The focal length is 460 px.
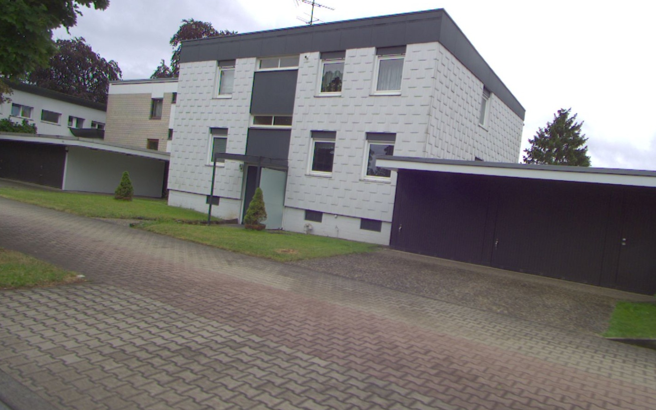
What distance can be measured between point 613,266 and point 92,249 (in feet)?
34.7

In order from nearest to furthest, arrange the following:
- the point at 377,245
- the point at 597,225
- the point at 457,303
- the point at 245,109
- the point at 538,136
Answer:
1. the point at 457,303
2. the point at 597,225
3. the point at 377,245
4. the point at 245,109
5. the point at 538,136

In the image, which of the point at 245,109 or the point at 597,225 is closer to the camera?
the point at 597,225

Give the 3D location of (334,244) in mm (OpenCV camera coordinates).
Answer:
(218, 1076, 13008)

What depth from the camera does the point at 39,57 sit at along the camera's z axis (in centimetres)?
712

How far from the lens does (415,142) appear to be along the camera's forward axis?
1415 centimetres

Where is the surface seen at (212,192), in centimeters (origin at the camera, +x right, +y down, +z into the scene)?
(-423, -42, 1751)

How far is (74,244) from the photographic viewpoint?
29.8ft

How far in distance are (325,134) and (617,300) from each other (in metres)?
10.7

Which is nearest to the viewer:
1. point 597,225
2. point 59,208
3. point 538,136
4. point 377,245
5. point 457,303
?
point 457,303

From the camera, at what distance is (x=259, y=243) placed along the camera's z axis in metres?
11.3

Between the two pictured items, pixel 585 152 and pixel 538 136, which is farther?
pixel 538 136

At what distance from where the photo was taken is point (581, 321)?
664 cm

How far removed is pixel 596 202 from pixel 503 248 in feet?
7.63

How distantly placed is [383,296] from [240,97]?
545 inches

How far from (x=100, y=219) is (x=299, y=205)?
624 cm

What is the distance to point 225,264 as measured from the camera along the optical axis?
8.54 meters

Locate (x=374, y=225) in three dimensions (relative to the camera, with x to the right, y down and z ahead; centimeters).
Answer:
(155, 65, 1501)

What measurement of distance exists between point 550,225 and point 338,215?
7.34 meters

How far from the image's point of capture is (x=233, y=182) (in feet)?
62.4

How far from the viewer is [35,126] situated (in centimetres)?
4661

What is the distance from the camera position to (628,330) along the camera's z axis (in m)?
6.11
